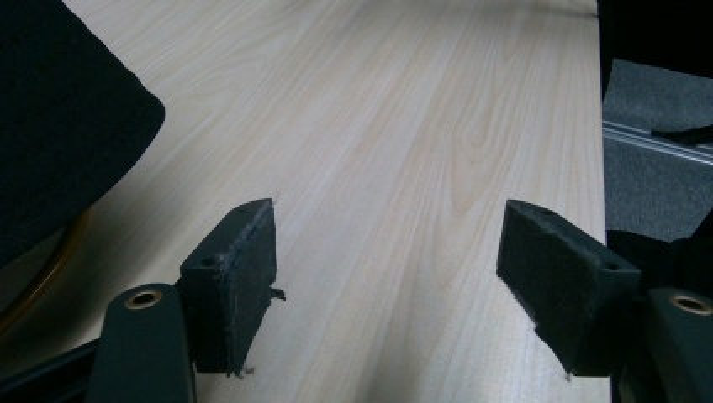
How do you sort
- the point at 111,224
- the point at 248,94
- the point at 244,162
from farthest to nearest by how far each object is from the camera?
the point at 248,94 > the point at 244,162 > the point at 111,224

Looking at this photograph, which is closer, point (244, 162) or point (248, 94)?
point (244, 162)

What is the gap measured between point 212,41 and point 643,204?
123.6cm

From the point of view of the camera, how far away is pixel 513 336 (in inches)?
5.75

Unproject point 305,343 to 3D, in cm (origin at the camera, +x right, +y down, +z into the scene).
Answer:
(-2.0, 5.6, 14.3)

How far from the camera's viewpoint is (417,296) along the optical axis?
15.6 centimetres

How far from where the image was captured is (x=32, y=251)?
165 mm

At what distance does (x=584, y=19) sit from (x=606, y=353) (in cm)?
35.0

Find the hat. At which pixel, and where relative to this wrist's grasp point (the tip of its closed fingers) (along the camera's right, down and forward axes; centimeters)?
(58, 108), offset (-8.8, -3.2, -1.8)

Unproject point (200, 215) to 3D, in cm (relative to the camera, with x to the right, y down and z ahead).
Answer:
(-7.7, 0.7, 18.0)

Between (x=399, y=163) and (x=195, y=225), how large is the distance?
0.363 ft

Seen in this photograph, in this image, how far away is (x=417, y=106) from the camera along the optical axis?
23.7 cm

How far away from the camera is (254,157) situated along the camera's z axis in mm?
206

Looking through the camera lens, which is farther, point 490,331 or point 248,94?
point 248,94

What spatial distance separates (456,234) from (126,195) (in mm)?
168

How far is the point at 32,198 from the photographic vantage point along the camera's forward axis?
0.085 metres

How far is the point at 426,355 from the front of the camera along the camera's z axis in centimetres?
14.1

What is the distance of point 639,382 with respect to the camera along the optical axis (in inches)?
2.45
